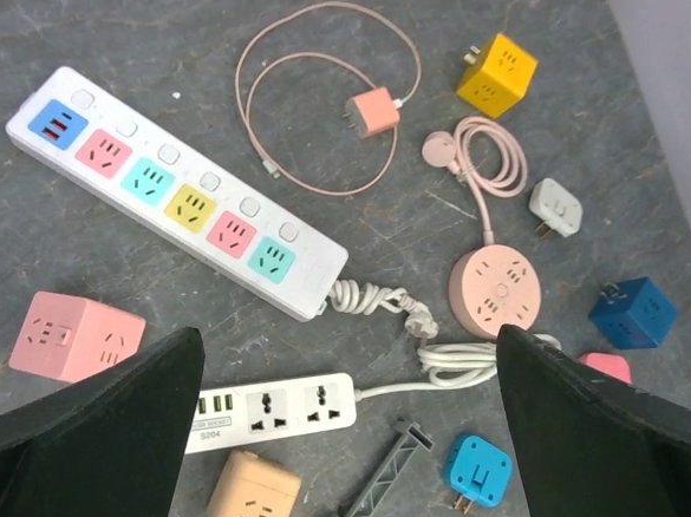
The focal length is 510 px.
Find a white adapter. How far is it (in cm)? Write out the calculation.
Position in the image: (556, 205)
Opposite edges: (535, 186), (577, 228)
Size in the image = √((577 - 535)² + (228 - 186)²) = 59 px
Real size ≈ 7.3 cm
Distance from the camera = focal length × real size / size in the image = 510 × 7.3 / 59 = 63.1 cm
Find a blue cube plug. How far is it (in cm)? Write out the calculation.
Position in the image: (480, 465)
Opposite edges: (462, 508), (489, 443)
Size in the image = √((489 - 462)² + (508 - 443)²) = 70 px
Real size ≈ 7.2 cm
Distance from the camera = focal length × real size / size in the image = 510 × 7.2 / 70 = 52.5 cm
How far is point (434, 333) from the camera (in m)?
0.517
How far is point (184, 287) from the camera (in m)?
0.462
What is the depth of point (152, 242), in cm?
46.0
